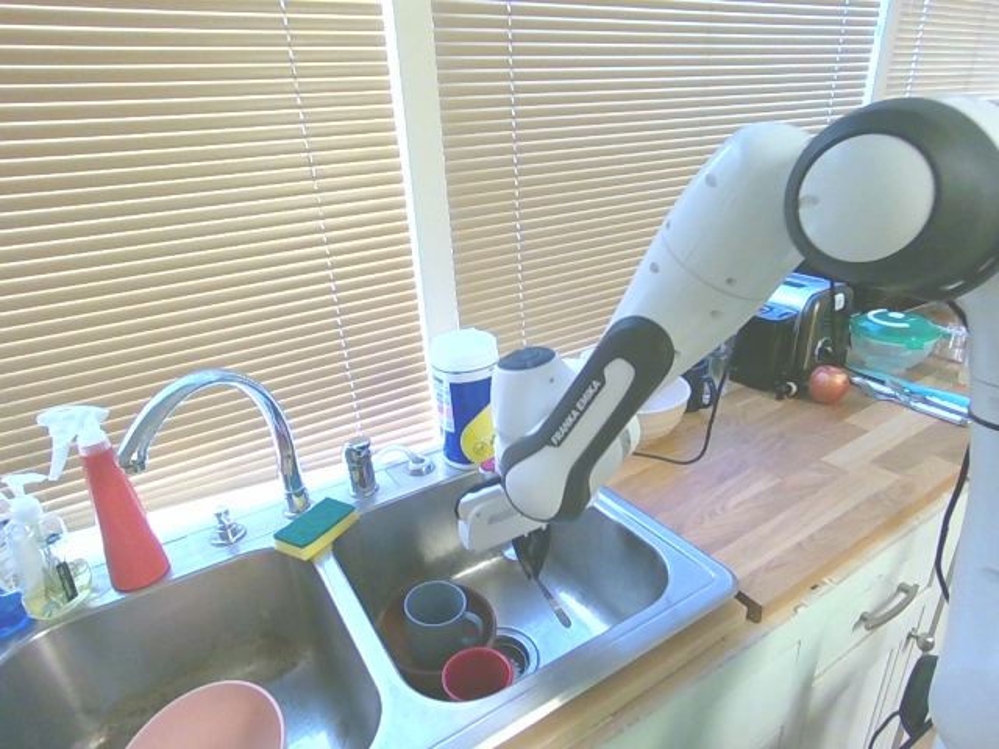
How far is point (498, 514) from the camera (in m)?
0.774
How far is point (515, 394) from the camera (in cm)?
68.6
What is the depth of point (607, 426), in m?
0.540
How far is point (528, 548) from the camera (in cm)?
83.5
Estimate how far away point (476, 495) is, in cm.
76.0
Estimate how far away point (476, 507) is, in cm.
75.1
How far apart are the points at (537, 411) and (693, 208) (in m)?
0.297
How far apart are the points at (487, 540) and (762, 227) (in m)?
0.505
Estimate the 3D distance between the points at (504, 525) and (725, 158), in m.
0.507
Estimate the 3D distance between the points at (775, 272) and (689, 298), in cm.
6.5
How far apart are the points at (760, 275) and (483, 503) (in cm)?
42.7
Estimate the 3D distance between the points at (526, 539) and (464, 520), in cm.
10.9
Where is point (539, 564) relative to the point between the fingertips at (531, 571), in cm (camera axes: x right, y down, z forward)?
1.0, -1.7, -1.8
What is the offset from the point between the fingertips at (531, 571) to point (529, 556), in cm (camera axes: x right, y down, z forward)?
-0.4, -3.2, -3.4
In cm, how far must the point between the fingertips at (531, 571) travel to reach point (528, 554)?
5.1
